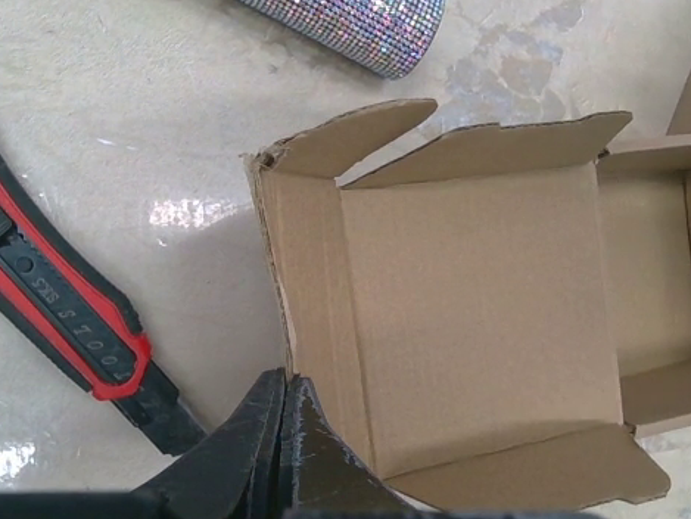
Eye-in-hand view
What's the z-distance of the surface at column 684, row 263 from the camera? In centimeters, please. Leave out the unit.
30.1

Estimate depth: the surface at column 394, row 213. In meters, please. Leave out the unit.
0.192

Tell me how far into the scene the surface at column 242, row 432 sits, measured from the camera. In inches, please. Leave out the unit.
3.9

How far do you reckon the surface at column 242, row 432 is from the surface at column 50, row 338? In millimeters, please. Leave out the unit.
119

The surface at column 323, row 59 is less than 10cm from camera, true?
nope

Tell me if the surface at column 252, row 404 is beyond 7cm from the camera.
yep

